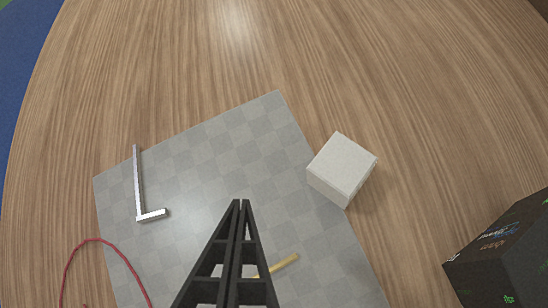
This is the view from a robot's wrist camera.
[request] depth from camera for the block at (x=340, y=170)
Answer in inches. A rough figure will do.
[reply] about 7 in
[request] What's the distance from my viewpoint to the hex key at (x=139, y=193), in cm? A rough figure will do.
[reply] about 23 cm
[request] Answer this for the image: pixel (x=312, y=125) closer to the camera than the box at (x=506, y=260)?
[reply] no
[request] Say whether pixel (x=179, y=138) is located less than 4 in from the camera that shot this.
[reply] no
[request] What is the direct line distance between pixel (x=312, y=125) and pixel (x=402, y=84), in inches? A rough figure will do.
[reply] about 4 in
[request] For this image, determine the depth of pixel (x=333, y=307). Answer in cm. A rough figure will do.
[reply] about 18 cm
